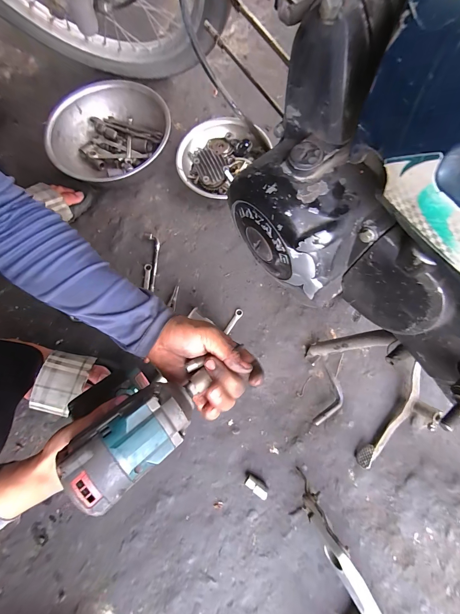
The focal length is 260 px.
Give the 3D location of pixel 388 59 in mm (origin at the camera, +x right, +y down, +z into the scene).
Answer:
(70, -109, 116)

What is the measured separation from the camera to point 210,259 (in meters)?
0.569

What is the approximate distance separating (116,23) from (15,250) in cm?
59.6

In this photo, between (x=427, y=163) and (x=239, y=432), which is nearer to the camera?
(x=427, y=163)

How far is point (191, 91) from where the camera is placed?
26.72 inches

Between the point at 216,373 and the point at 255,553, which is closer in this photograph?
the point at 216,373

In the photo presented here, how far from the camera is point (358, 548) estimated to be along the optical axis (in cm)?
44.0

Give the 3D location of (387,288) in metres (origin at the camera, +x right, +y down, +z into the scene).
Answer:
(0.124, -0.014, 0.207)

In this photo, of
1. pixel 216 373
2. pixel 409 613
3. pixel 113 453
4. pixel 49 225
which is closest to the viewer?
pixel 113 453

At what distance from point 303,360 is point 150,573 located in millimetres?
440

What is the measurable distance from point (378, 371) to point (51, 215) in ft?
1.894

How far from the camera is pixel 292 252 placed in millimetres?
211

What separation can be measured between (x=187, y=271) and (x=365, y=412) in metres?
0.444

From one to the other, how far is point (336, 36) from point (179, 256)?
463 mm

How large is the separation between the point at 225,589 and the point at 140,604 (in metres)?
0.137

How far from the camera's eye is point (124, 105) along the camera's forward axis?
61.6 cm

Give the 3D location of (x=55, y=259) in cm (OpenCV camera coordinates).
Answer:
(-19.7, -5.4, 29.9)

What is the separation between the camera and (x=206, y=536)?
1.463ft

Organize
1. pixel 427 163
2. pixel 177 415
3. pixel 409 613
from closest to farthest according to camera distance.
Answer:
pixel 427 163
pixel 177 415
pixel 409 613

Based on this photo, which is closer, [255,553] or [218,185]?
[255,553]

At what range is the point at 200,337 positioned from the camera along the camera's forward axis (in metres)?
0.286

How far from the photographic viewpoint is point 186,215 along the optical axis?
608mm

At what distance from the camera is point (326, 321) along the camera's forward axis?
529 millimetres
